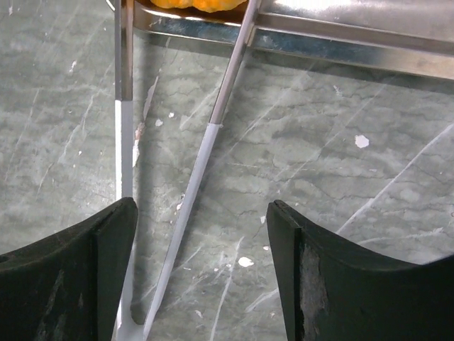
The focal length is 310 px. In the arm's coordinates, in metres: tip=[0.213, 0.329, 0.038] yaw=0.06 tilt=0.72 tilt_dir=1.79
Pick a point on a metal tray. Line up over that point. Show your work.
Metal tray: at (436, 38)
Going straight down, the gripper lands at: (210, 193)
Error right in the image ≈ 0.111 m
Error up in the image ≈ 0.081 m
Image right, in the arm's axes = (cos(yaw), sin(yaw)) = (cos(0.06), sin(0.06)) = (0.998, 0.060)
Image up, in the arm's axes = (-sin(yaw), cos(yaw)) = (-0.060, 0.998)
Move = error right × image right + error up × image up = 0.111 × (0.998, 0.060) + 0.081 × (-0.060, 0.998) = (0.106, 0.087) m
Target = tip + move = (0.213, 0.329) + (0.106, 0.087) = (0.319, 0.416) m
Distance to move = √(0.106² + 0.087²) = 0.137 m
Lined up before moving (within 0.02 m)? 0.137 ≥ 0.02, so no
